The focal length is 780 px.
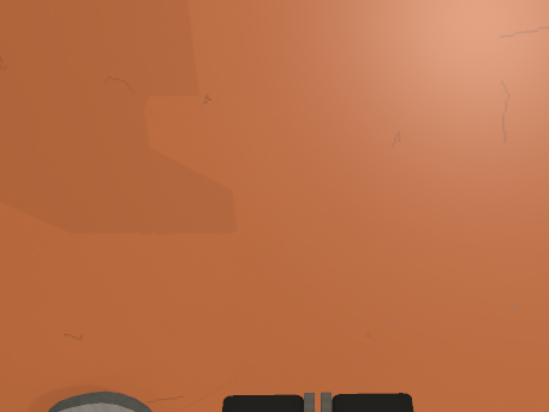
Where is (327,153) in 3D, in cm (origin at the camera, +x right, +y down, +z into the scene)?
(0.9, -0.9, 13.6)

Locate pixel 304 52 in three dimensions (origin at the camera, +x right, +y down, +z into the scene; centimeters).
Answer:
(0.5, -2.5, 12.7)

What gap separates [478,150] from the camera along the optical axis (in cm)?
13.4

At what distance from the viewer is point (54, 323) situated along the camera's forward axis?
0.522 feet

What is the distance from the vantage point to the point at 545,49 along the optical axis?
124 millimetres

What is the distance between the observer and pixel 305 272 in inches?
5.89

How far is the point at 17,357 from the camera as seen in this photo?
164 mm

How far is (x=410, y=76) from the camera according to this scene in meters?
0.128

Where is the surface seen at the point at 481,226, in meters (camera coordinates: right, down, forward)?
(0.038, 0.004, 0.142)

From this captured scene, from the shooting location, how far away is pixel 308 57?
0.127m

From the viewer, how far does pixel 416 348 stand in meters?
0.158

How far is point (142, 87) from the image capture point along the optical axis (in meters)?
0.132
